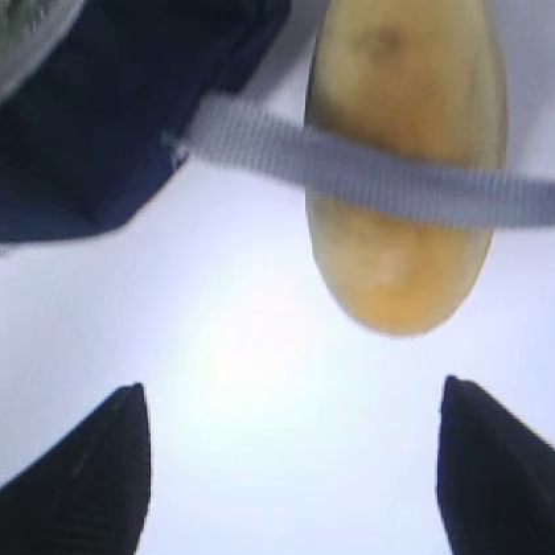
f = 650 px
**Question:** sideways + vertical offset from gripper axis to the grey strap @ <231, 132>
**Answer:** Left by 1.3 centimetres; up by 4.3 centimetres

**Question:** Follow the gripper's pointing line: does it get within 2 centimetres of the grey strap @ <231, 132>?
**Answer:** No

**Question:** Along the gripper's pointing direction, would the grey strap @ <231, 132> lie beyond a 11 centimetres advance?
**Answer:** No

